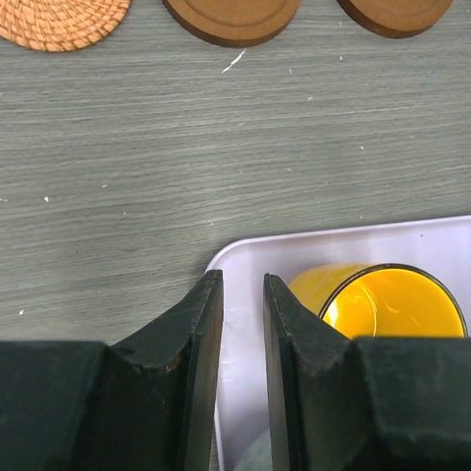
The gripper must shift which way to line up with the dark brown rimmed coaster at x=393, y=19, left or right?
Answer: right
